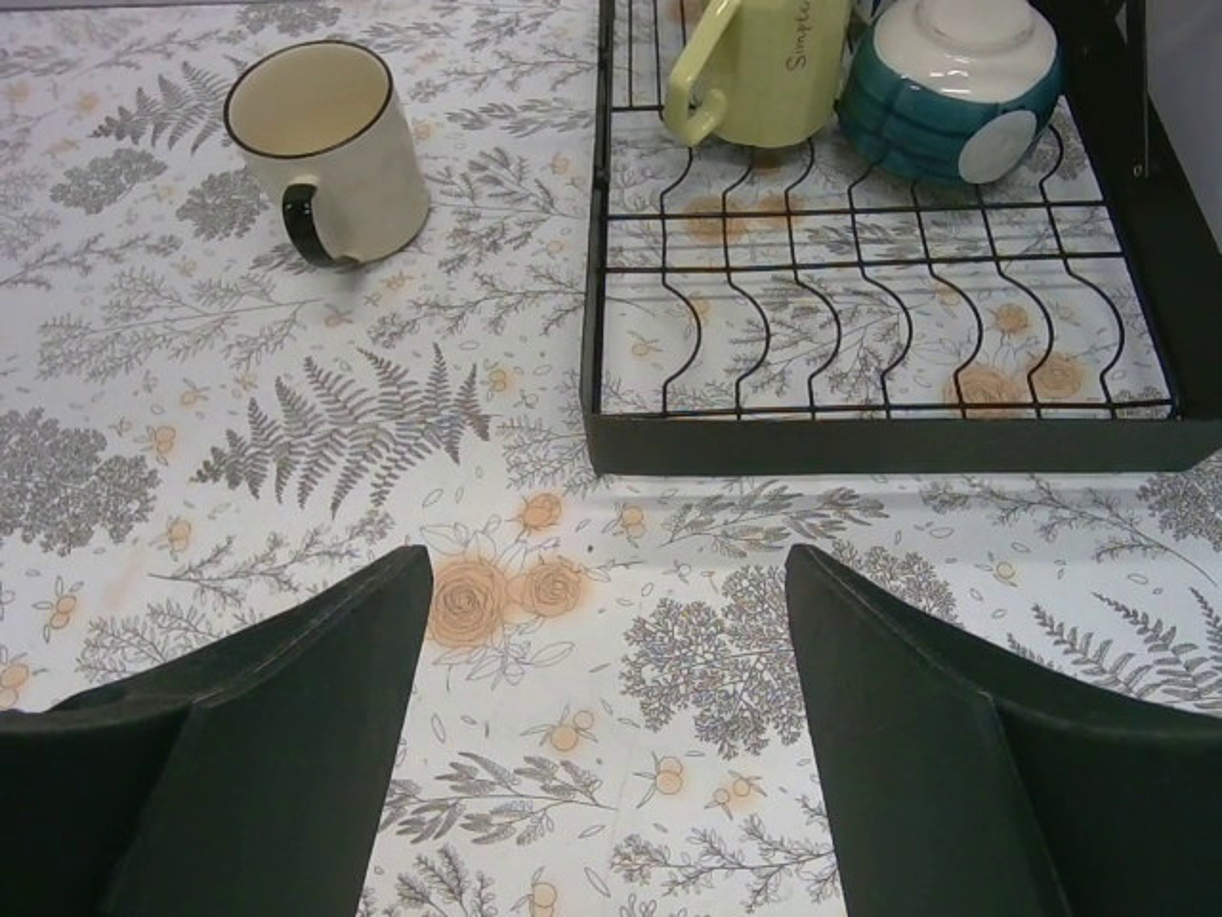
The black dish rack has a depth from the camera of 0.414 m.
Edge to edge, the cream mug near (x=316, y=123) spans 0.082 m.
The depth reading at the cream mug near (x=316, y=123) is 0.417 m.
